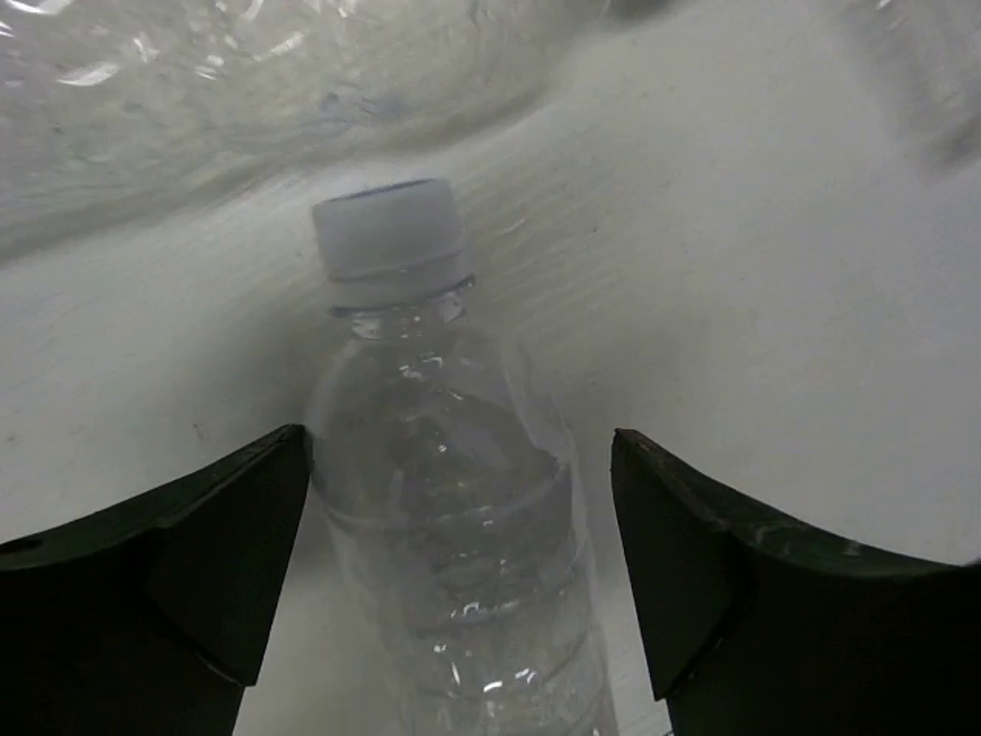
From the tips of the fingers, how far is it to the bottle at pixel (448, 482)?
Approx. 0.02 m

